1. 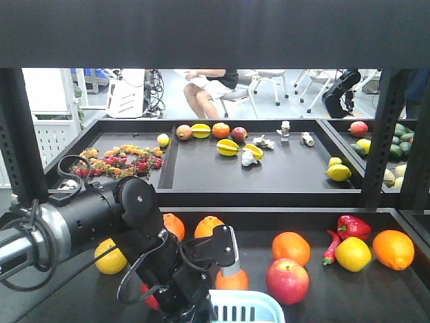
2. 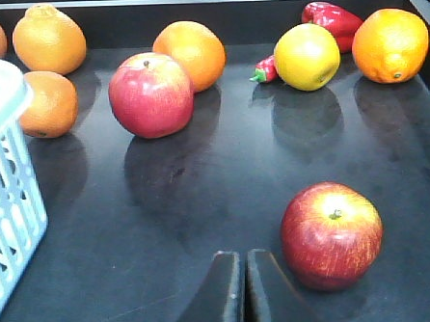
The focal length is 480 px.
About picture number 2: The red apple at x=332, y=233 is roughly 7.4 cm across.
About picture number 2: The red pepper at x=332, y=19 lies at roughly 69.6 cm from the camera.
